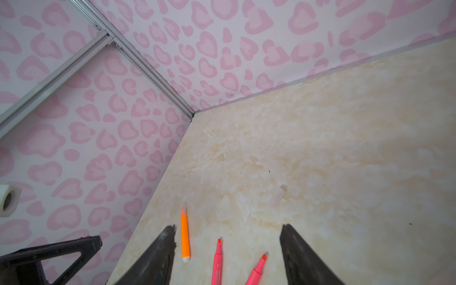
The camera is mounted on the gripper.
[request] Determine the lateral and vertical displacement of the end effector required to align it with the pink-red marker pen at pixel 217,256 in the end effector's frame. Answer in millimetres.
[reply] That's 15 mm left and 221 mm down.
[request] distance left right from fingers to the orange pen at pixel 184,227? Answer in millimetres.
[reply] 99 mm left, roughly.
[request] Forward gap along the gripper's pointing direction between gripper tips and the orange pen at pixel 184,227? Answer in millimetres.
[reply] 197 mm along the approach axis.
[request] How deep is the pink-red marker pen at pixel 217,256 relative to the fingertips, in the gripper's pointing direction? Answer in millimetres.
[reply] 114 mm or so.
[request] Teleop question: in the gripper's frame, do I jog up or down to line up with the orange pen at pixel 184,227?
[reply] You'd move down.
